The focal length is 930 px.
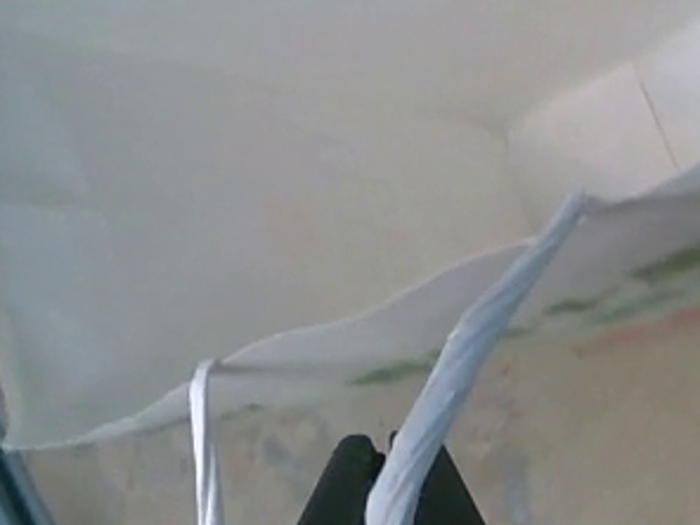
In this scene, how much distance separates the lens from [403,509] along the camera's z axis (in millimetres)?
78

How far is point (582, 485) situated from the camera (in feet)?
1.25

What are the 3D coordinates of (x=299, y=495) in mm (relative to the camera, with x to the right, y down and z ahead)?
(-23, 107, 444)

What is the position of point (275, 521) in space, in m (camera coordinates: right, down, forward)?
(-0.034, 0.119, 0.445)

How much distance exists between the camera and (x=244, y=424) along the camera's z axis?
47.6 centimetres

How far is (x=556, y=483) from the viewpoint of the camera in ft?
1.27

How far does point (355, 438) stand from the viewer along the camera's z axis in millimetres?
93

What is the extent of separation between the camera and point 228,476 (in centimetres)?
46.8

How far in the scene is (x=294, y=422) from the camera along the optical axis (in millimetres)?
461

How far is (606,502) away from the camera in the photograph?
373 mm

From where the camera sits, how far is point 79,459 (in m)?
0.52
